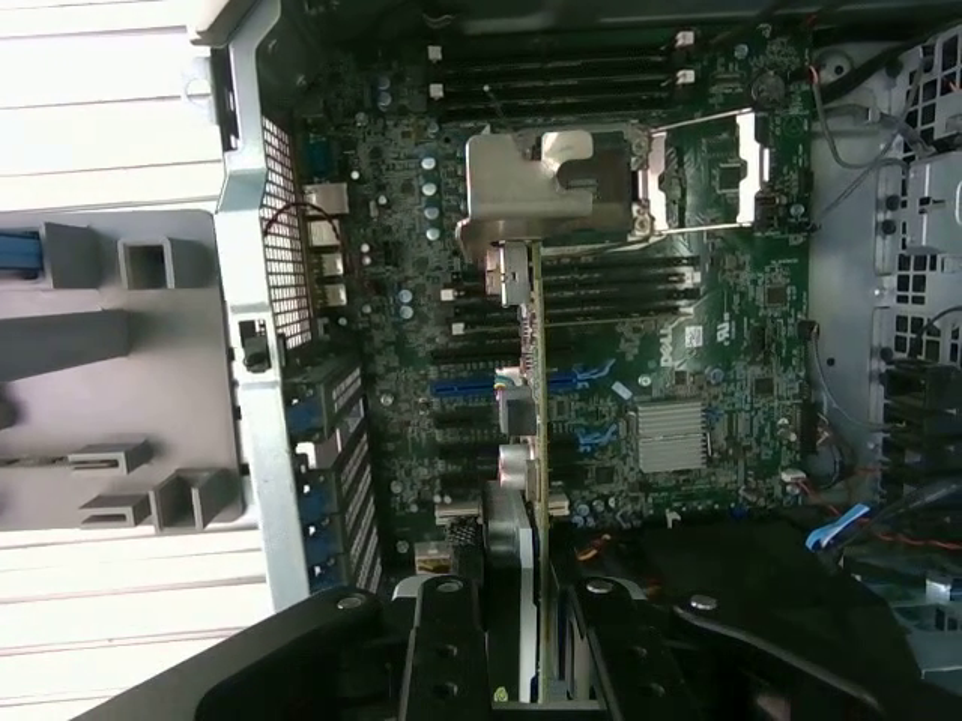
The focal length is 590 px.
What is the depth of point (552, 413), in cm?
38.2
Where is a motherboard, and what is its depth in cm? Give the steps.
Pixel: (669, 344)
Endpoints: (550, 36), (576, 524)
Span in pixels = √((576 - 550)² + (524 - 36)²) = 489 px
True span ≈ 30.1 cm
Distance = focal length · true span / span in pixels = 590 · 30.1 / 489 = 36.3 cm
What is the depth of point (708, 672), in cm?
9.6
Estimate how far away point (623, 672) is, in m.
0.079
